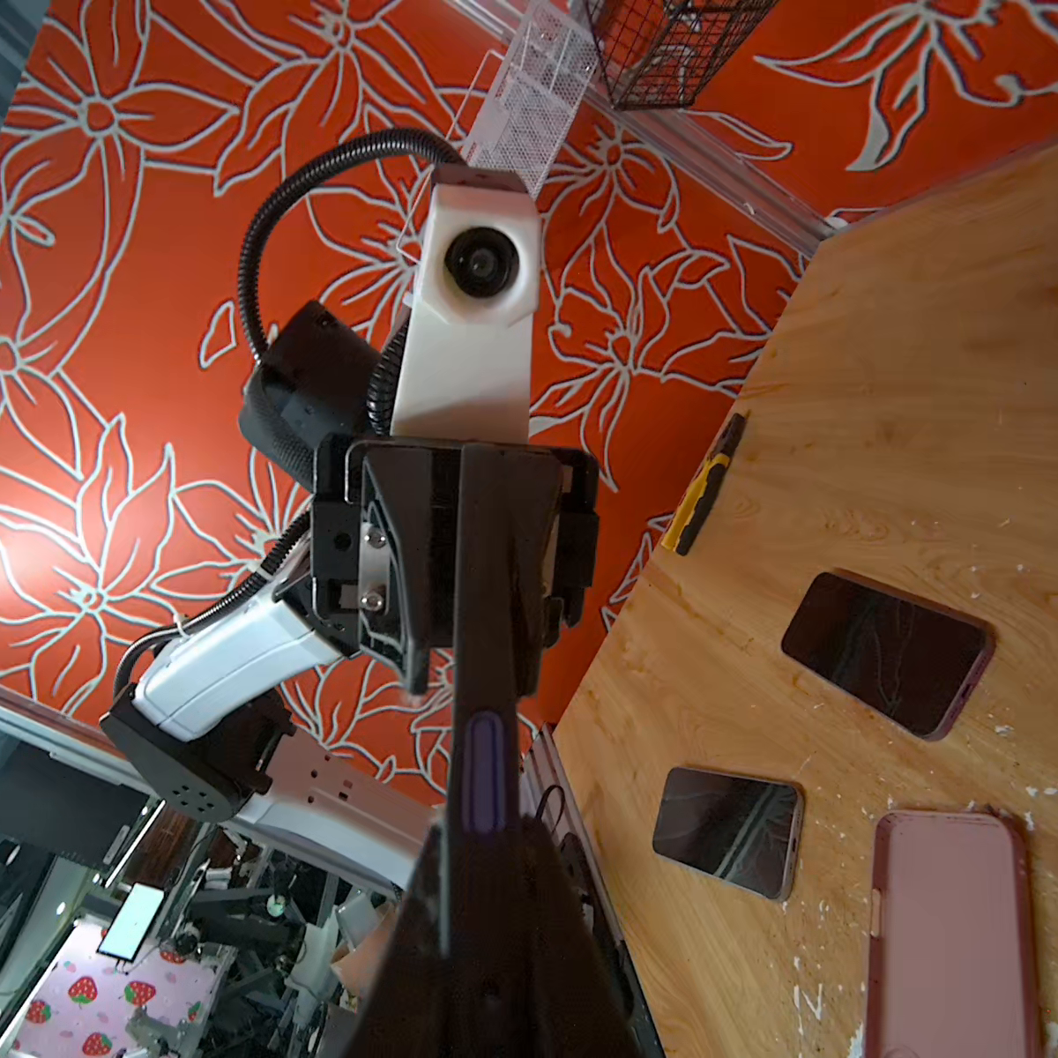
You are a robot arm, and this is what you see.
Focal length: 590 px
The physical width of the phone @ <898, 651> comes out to 72 mm.
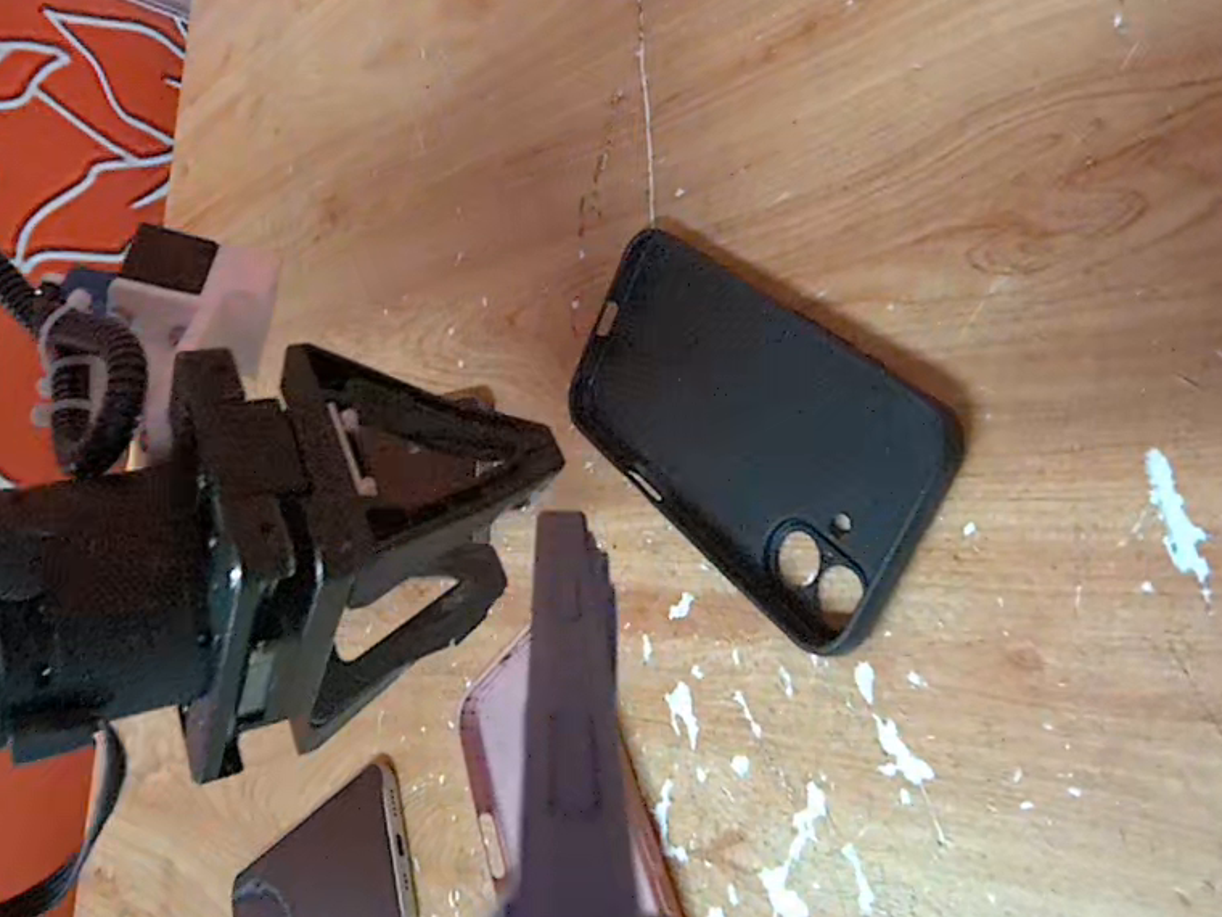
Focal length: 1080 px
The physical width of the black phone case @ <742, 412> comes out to 77 mm.
